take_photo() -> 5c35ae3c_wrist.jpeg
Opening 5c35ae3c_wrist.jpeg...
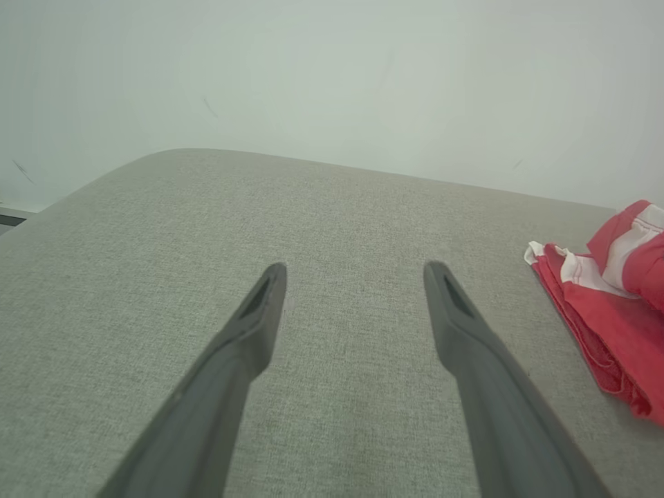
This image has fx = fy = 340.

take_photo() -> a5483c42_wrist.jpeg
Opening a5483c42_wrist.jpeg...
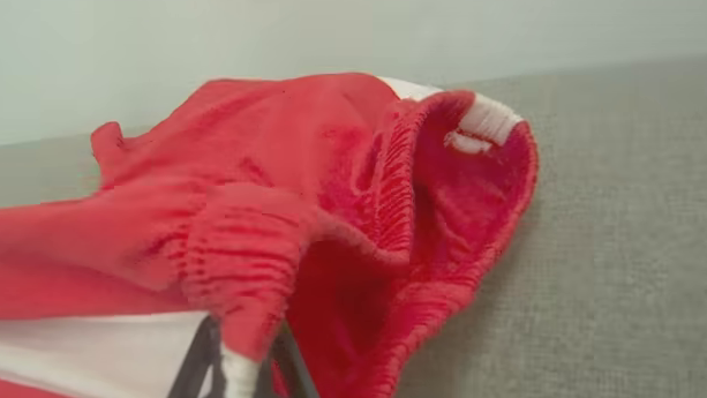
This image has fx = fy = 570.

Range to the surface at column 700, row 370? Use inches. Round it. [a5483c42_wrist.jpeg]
7 in
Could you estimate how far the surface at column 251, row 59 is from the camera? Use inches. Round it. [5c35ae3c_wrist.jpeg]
24 in
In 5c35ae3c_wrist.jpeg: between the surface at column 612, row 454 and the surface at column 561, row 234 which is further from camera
The surface at column 561, row 234
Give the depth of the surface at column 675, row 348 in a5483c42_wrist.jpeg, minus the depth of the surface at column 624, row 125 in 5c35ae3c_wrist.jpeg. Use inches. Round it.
-15 in
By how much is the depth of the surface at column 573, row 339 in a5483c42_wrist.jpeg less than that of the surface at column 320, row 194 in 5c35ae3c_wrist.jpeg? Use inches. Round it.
8 in
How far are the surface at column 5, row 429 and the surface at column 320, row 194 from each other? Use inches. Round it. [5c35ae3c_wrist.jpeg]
12 in
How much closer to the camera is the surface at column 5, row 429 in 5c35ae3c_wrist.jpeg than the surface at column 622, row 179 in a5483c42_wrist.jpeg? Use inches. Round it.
4 in
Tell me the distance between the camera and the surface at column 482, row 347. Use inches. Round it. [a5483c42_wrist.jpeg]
7 in
